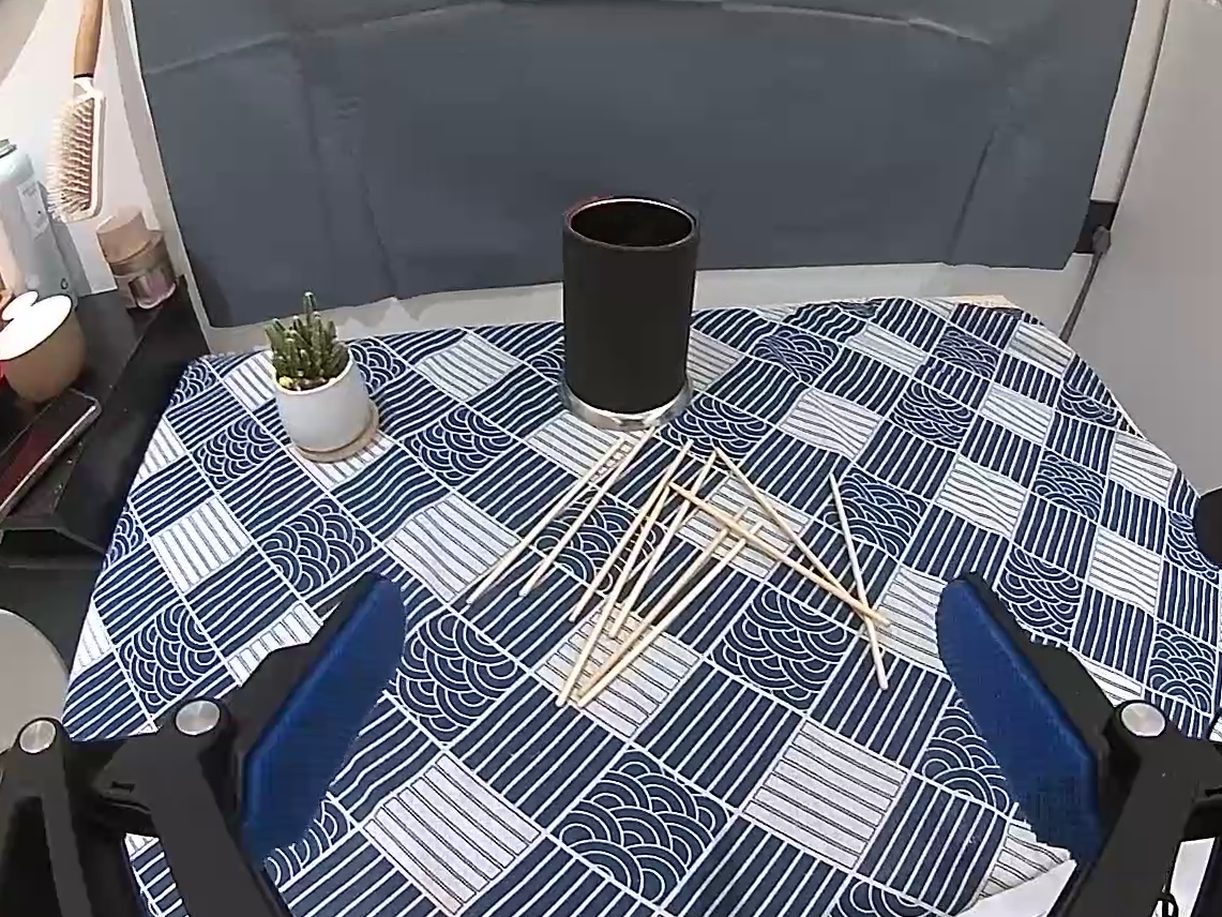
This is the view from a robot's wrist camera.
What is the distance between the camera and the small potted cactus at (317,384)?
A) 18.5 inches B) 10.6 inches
A) 18.5 inches
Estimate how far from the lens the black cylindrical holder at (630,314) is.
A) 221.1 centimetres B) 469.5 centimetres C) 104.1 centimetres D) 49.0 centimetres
D) 49.0 centimetres
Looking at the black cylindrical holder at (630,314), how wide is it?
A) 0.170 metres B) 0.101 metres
B) 0.101 metres
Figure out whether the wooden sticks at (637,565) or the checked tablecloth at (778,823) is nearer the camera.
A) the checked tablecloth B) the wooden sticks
A) the checked tablecloth
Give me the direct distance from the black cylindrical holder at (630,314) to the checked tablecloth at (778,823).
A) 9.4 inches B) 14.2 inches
B) 14.2 inches
